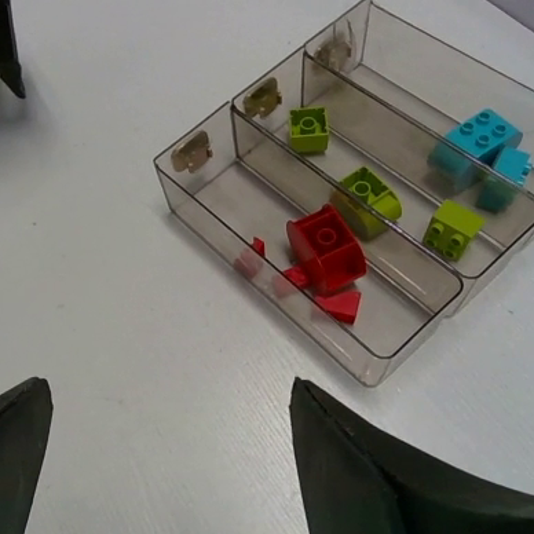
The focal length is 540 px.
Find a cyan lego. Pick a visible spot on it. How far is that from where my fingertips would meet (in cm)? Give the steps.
Where the fingertips would meet: pixel (170, 392), depth ≈ 14.9 cm
Cyan lego: pixel (487, 132), depth ≈ 40.3 cm
Forward = object depth - fingertip depth = 40.3 - 14.9 = 25.4 cm
Right of the fingertips ≈ 22.9 cm
Down from the fingertips ≈ -16.8 cm
Total distance = sqrt(forward^2 + right^2 + down^2) = sqrt(25.4^2 + 22.9^2 + (-16.8)^2) = 38.1 cm
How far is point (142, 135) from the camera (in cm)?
50.8
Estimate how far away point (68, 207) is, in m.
0.487
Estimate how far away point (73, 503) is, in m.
0.379
